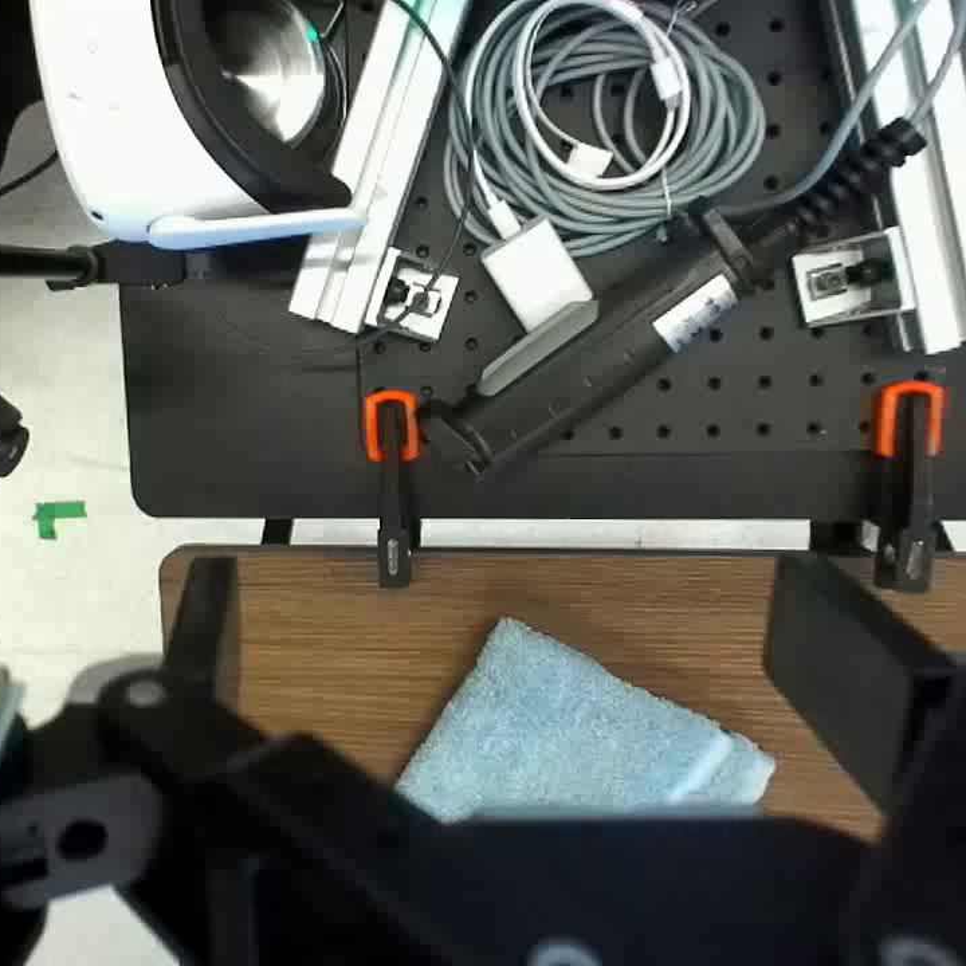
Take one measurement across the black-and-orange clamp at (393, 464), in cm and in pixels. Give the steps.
True size ≈ 11.0 cm
Opposite edges: (389, 390), (400, 586)
Size in the image = √((400 - 389)² + (586 - 390)²) = 196 px
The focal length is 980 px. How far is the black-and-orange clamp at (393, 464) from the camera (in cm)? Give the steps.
Distance from the camera = focal length × true size / size in the image = 980 × 11.0 / 196 = 55.0 cm
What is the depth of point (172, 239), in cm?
44.5
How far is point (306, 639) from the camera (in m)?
0.600
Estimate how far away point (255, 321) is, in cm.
56.9
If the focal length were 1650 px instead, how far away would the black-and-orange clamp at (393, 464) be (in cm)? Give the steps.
Distance from the camera = focal length × true size / size in the image = 1650 × 11.0 / 196 = 92.6 cm
